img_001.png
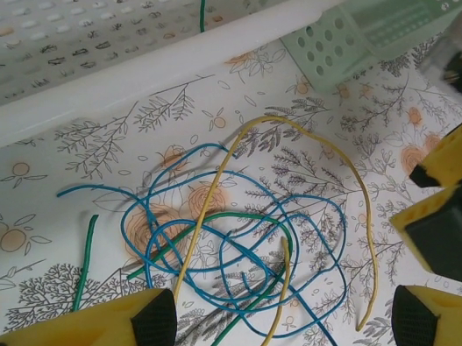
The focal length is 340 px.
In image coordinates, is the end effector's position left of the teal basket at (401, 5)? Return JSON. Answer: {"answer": true}
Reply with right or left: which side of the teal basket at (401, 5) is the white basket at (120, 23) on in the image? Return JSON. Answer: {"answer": "left"}
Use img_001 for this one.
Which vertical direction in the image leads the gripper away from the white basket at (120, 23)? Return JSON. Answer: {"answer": "down"}
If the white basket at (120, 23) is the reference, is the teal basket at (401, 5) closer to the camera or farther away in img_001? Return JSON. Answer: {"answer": "farther"}
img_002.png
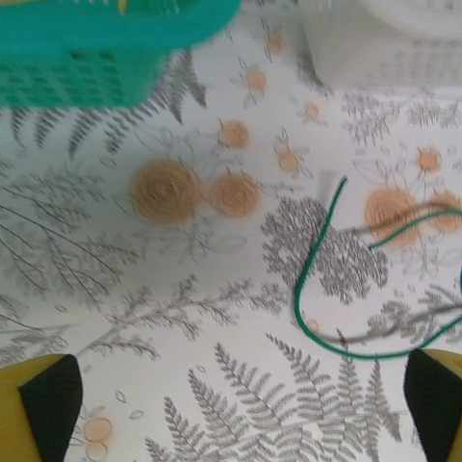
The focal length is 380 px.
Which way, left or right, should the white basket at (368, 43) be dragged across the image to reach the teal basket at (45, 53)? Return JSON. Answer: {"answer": "left"}
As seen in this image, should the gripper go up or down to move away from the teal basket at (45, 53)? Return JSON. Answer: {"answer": "down"}
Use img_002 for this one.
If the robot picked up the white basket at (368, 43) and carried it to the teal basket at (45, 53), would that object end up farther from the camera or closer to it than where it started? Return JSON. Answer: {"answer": "closer"}
